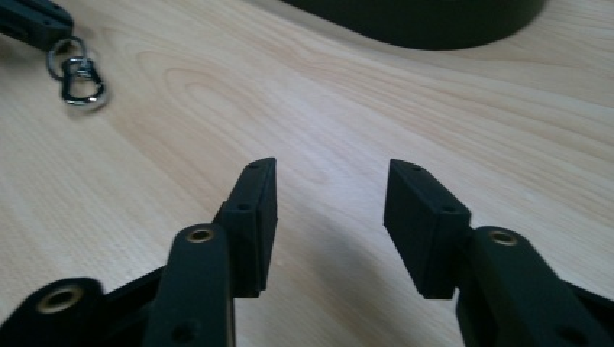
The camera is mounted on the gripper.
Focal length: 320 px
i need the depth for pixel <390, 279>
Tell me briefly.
Somewhere near 0.119 meters.

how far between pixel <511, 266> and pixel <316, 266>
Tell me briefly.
Around 0.075 meters, point to point.

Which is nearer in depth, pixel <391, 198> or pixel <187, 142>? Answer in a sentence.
The closer one is pixel <391, 198>.

